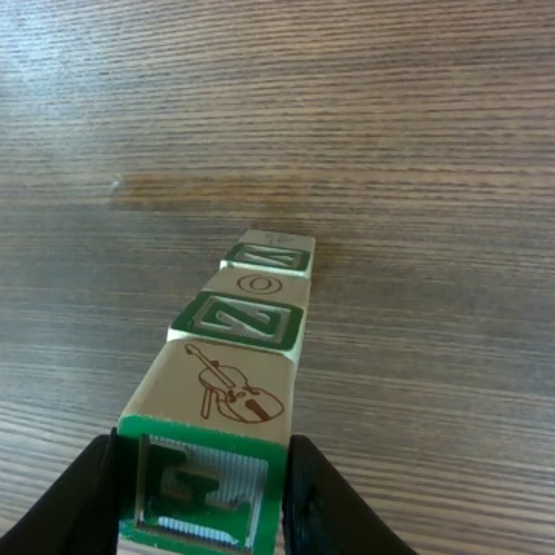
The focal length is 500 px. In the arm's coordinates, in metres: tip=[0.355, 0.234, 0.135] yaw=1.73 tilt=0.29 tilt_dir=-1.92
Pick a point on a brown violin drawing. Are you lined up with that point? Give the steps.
Brown violin drawing: pixel (247, 403)
Going straight down, the gripper lands at: (202, 459)
Error right in the picture ≈ 0.008 m
Error up in the picture ≈ 0.011 m
Picture right, in the arm's axes = (cos(yaw), sin(yaw)) = (cos(1.73), sin(1.73)) = (-0.159, 0.987)
Picture up, in the arm's axes = (-sin(yaw), cos(yaw)) = (-0.987, -0.159)
Move = error right × picture right + error up × picture up = 0.008 × (-0.159, 0.987) + 0.011 × (-0.987, -0.159) = (-0.012, 0.006) m
New position = tip + move = (0.355, 0.234) + (-0.012, 0.006) = (0.343, 0.240) m
Length of the move = √((-0.012)² + 0.006²) = 0.013 m
Lined up (within 0.02 m)? 0.013 < 0.02, so yes
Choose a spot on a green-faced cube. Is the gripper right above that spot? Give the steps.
Green-faced cube: pixel (205, 415)
Going straight down, the gripper lands at: (202, 459)
Error right in the picture ≈ 0.002 m
Error up in the picture ≈ 0.011 m
Picture right, in the arm's axes = (cos(yaw), sin(yaw)) = (cos(1.73), sin(1.73)) = (-0.159, 0.987)
Picture up, in the arm's axes = (-sin(yaw), cos(yaw)) = (-0.987, -0.159)
Move = error right × picture right + error up × picture up = 0.002 × (-0.159, 0.987) + 0.011 × (-0.987, -0.159) = (-0.011, 0.000) m
New position = tip + move = (0.355, 0.234) + (-0.011, 0.000) = (0.344, 0.234) m
Length of the move = √((-0.011)² + 0.000²) = 0.011 m
Lined up (within 0.02 m)? 0.011 < 0.02, so yes
